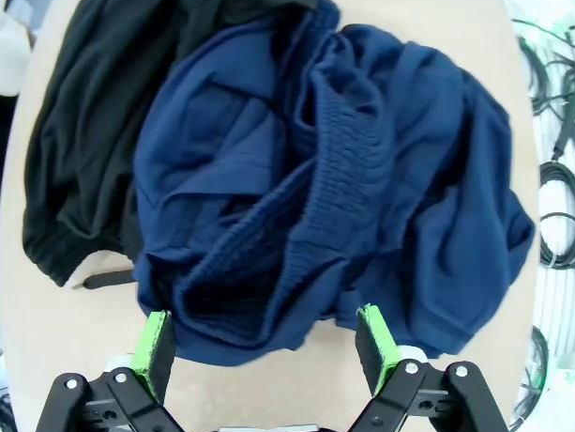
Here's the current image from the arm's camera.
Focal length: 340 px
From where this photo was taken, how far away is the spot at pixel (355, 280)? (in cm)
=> 23 cm.
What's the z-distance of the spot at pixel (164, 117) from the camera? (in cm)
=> 16 cm.
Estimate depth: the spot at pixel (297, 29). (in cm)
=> 19 cm.
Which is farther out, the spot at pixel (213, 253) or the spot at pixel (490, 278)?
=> The spot at pixel (490, 278).
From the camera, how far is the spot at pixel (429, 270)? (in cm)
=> 22 cm.
